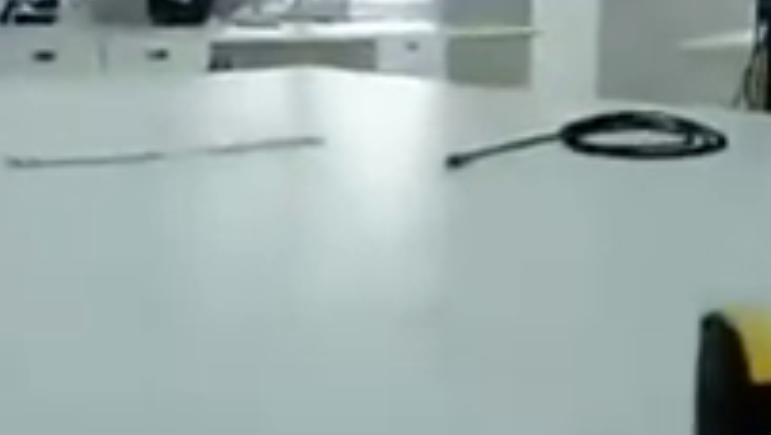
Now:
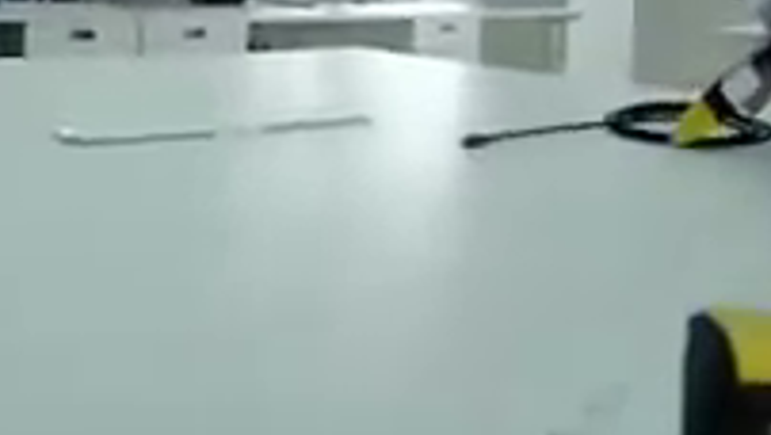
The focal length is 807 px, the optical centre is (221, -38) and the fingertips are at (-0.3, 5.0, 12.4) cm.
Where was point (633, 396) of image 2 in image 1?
out of view
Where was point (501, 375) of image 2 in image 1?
[472, 408]
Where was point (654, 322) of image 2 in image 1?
[628, 347]
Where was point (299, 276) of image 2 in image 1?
[250, 304]
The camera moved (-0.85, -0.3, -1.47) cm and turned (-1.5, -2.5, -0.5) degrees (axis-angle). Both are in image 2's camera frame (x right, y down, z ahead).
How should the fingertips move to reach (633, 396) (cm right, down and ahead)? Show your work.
In image 1: out of view, so can't triangulate
Depth by eye ≈ 15.3 cm
Right of the camera ≈ 9.8 cm
Down from the camera ≈ 10.3 cm
Offset = (right, down, depth) − fingertips = (9.8, 10.3, 15.3) − (-0.3, 5.0, 12.4) = (10.1, 5.3, 2.9) cm
Would the fingertips close on that exact spot? no
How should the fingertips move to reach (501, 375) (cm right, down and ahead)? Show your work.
In image 1: (472, 408)
Lens distortion: too large to triangulate
Depth by eye ≈ 23.8 cm
Right of the camera ≈ 9.6 cm
Down from the camera ≈ 14.2 cm
Offset = (right, down, depth) − fingertips = (9.6, 14.2, 23.8) − (-0.3, 5.0, 12.4) = (9.9, 9.2, 11.4) cm
Would the fingertips close on that exact spot? no
